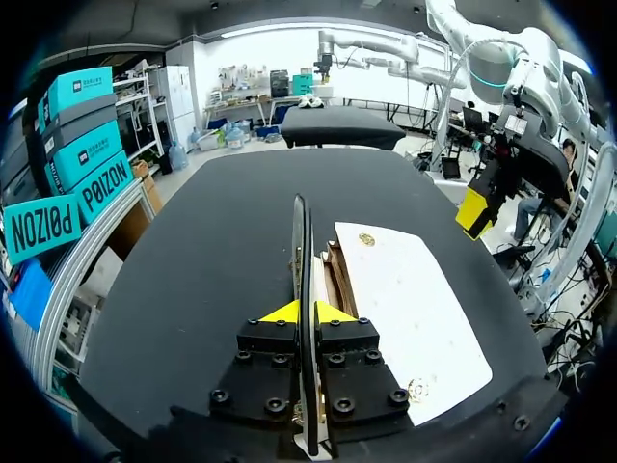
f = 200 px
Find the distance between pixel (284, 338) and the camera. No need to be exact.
8 cm
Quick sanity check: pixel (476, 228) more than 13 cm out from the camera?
yep
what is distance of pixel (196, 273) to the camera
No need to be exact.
27 cm
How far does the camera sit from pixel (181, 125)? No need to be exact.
298 cm
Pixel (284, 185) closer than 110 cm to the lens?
yep
